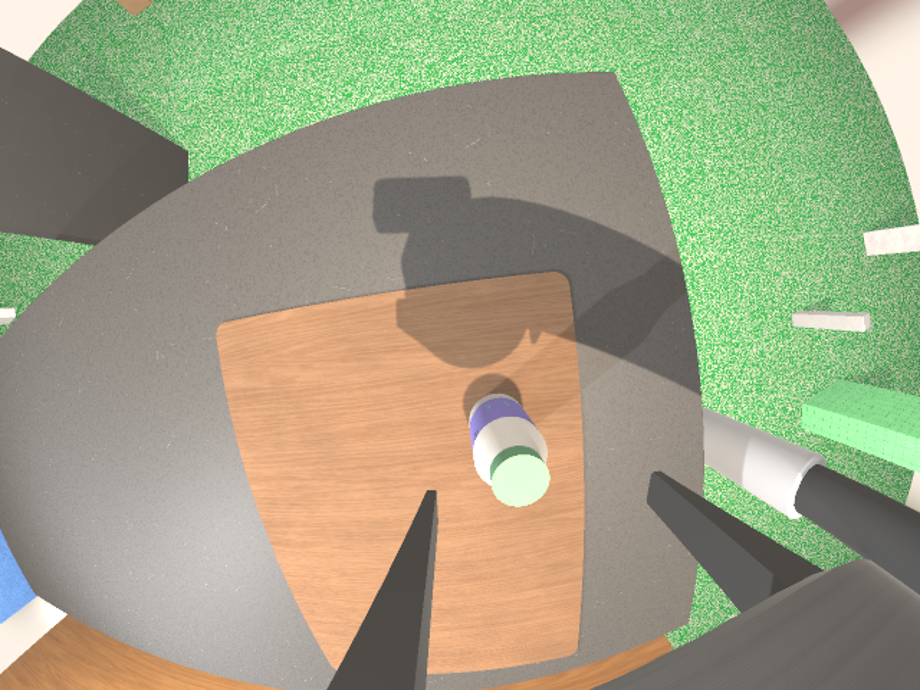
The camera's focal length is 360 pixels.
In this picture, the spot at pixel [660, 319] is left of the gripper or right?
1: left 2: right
2
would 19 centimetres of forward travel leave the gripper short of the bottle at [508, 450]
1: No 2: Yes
1
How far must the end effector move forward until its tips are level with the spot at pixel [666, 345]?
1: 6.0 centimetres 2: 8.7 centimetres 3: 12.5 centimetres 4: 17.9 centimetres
4
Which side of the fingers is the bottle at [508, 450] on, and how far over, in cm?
0.3 centimetres left
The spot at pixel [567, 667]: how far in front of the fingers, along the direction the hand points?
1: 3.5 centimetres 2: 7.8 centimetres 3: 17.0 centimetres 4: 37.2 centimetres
3
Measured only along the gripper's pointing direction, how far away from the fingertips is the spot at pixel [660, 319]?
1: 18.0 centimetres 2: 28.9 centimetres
1
